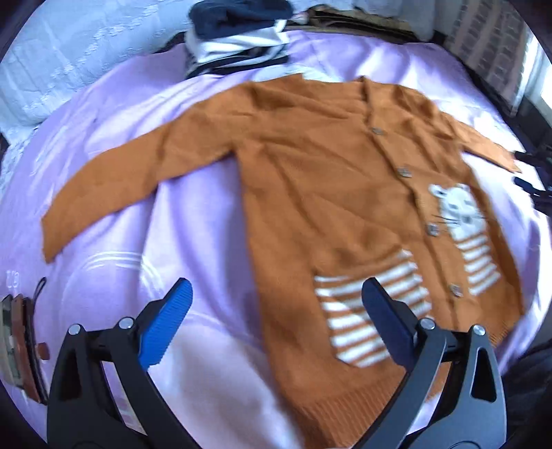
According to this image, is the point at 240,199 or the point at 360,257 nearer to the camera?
the point at 360,257

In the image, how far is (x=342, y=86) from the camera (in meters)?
0.269

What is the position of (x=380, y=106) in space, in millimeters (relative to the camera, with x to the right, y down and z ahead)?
(154, -173, 255)

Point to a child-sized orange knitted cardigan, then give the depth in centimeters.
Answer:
[328, 193], 18.4 centimeters

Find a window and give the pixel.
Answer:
[545,86]

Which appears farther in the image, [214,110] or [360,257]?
[214,110]

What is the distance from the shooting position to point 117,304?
140 millimetres

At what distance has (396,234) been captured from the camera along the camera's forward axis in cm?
16.4

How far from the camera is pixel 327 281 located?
0.486ft

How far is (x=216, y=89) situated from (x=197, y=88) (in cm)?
5.1

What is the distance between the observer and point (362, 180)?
0.191 m

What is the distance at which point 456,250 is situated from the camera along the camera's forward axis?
15.8cm

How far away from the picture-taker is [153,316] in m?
0.073

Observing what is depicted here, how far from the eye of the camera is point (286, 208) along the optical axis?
178mm

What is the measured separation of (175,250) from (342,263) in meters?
0.138

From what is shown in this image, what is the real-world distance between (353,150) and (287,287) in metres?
0.157

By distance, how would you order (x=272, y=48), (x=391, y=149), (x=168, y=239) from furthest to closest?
(x=272, y=48) → (x=391, y=149) → (x=168, y=239)

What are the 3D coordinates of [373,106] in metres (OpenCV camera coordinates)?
(0.139, -0.167, 0.250)

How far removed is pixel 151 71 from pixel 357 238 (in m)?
0.573

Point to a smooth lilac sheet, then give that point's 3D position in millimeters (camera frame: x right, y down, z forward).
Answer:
(214,214), at (-56, -8, 187)
